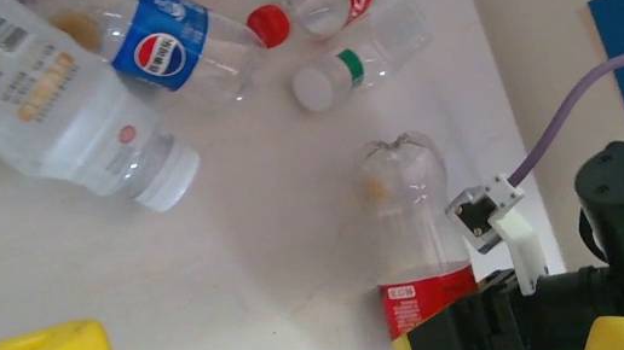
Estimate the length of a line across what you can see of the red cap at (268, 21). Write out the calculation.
Actual size ~ 3.0 cm
Endpoints: (257, 8), (285, 40)
Size in the image = sqrt((285 - 257)**2 + (40 - 8)**2) = 43 px
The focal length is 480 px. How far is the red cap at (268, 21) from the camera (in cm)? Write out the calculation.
Distance = focal length * actual size / size in the image = 480 * 3.0 / 43 = 33.5 cm
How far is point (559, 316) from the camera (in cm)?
27.6
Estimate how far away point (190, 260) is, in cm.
29.5
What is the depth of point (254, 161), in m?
0.350
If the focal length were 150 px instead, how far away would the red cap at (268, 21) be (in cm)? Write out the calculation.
Distance = focal length * actual size / size in the image = 150 * 3.0 / 43 = 10.5 cm
